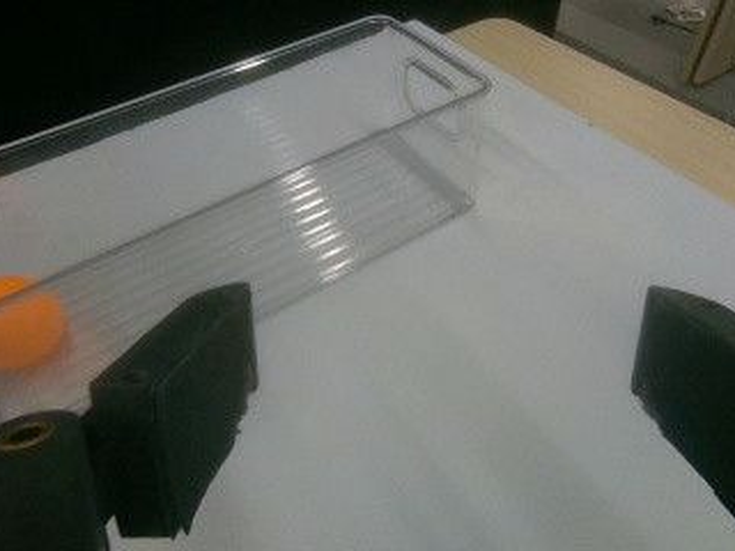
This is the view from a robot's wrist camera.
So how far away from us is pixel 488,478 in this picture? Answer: It's roughly 18.9 centimeters from the lens.
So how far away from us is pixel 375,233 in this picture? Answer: It's about 26.1 centimeters away.
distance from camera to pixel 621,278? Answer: Close to 24.2 centimeters.
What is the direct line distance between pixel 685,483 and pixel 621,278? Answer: Approximately 9.9 centimeters.
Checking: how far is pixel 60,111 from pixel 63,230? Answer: Around 87.6 centimeters, point to point.
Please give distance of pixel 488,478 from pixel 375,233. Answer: Best guess: 13.0 centimeters.
